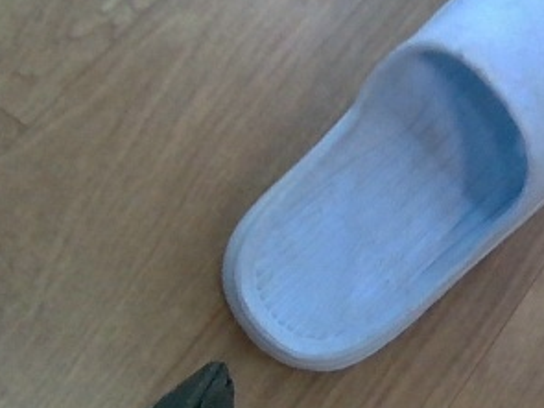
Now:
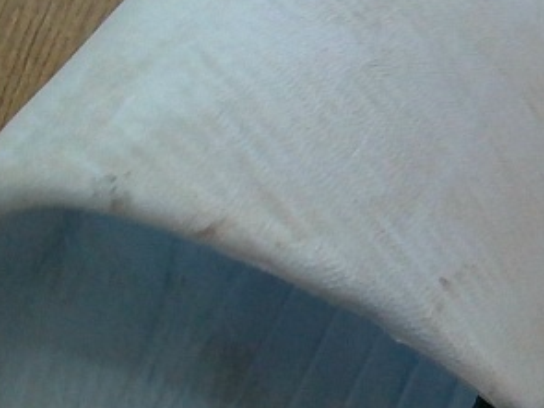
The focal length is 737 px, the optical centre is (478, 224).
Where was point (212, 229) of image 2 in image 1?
[472, 63]
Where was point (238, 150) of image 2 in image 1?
[480, 48]
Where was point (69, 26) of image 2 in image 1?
[392, 1]
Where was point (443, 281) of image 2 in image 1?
[519, 99]
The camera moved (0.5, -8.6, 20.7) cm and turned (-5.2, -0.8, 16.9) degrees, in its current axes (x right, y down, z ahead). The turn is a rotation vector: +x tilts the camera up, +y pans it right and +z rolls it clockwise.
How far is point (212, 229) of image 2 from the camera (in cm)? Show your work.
In image 1: (472, 63)
Lens distortion: small
With the camera's turn undone = (472, 63) rotated by (5.2, 0.8, -16.9) degrees = (425, 0)
Shift in y = 0 − 229 = -229 px
Pixels from centre = 0 − 224 = -224 px
Depth = (focal length × move down − pixels from centre × move ahead) ÷ shift = (737 × (-8.6) − (-224) × 20.7) ÷ (-229) = (-6338.2 − (-4636.8)) ÷ (-229) = -1701.4 ÷ (-229) = 7.4 cm
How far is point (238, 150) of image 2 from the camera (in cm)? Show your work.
In image 1: (480, 48)
Lens distortion: small
With the camera's turn undone = (480, 48) rotated by (5.2, 0.8, -16.9) degrees = (428, -18)
Shift in x = 428 − 238 = 190 px
Pixels from centre = 428 − 478 = -50 px
Depth = (focal length × move right − pixels from centre × move ahead) ÷ shift = (737 × 0.5 − (-50) × 20.7) ÷ 190 = (368.5 − (-1035)) ÷ 190 = 1403.5 ÷ 190 = 7.4 cm
